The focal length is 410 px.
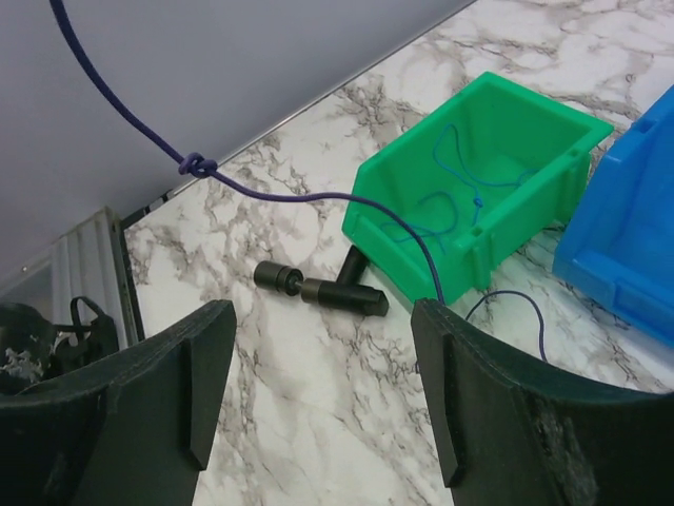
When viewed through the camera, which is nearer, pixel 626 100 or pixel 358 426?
pixel 358 426

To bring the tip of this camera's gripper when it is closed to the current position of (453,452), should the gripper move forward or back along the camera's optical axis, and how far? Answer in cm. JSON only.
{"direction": "back", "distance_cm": 4.8}

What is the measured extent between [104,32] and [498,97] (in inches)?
16.45

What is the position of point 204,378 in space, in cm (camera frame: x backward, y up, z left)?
(-11.4, -3.4, 3.7)

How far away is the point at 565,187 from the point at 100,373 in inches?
12.17

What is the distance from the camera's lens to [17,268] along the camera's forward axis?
22.45 inches

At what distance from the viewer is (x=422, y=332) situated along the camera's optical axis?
0.14 m

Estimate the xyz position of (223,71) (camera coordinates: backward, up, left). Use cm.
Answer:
(-52.6, 23.6, 14.9)

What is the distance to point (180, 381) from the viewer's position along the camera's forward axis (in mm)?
98

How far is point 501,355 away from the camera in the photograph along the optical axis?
90 mm

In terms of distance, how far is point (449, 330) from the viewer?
0.352ft

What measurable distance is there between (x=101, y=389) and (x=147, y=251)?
18.61 inches

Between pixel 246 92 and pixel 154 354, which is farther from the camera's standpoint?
pixel 246 92

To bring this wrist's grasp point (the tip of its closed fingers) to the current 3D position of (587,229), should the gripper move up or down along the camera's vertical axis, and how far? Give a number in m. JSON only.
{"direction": "up", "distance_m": 0.036}

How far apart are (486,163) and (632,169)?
161 mm

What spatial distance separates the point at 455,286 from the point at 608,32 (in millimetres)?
359

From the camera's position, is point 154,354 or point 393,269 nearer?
point 154,354

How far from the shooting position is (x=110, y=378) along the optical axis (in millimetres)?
78

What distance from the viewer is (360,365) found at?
0.33 meters

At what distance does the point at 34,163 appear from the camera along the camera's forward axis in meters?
0.50

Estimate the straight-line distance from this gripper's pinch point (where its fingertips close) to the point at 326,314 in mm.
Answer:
223

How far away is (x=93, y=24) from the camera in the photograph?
1.434 ft

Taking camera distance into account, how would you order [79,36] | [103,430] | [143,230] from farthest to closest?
[143,230]
[79,36]
[103,430]

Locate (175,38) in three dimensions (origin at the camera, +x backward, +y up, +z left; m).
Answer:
(-0.478, 0.253, 0.192)

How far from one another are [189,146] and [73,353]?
0.978 feet

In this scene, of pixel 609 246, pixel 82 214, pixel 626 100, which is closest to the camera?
pixel 609 246

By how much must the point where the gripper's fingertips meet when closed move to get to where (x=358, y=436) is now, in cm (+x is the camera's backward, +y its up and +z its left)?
(-15.5, -11.5, -2.0)
